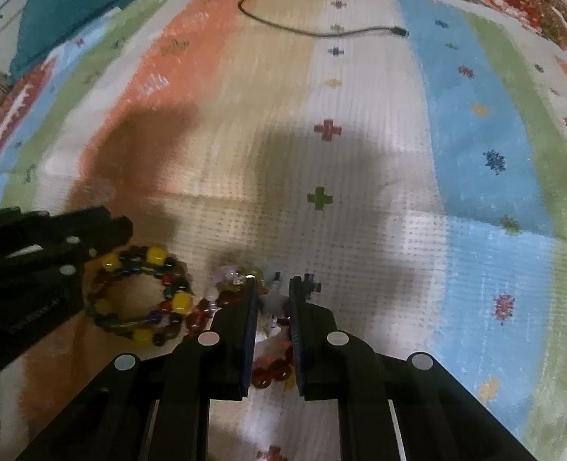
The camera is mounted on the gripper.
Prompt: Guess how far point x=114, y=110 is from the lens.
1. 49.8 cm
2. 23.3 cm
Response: 2

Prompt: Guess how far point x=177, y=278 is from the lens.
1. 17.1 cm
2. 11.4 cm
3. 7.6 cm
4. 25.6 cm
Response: 1

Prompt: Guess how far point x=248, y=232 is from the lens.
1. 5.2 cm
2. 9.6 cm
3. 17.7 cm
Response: 3

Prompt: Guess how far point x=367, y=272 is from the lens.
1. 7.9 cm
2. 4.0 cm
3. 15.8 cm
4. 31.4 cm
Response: 3

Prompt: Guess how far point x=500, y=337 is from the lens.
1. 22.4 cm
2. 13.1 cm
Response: 2

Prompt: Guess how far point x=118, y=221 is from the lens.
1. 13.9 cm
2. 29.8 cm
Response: 1

